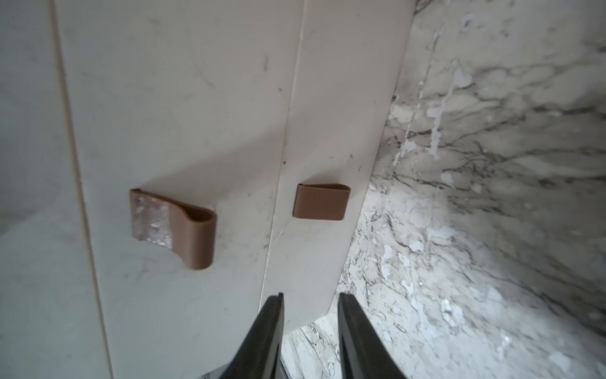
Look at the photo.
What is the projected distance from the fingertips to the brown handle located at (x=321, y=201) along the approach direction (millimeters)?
Approximately 51mm.
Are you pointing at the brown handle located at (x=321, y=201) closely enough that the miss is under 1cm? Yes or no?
No.
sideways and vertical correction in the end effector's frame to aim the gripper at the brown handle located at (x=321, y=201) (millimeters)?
9mm right; 23mm up.
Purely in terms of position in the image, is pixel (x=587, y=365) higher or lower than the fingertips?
Lower.
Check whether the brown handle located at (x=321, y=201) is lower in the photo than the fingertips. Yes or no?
No.
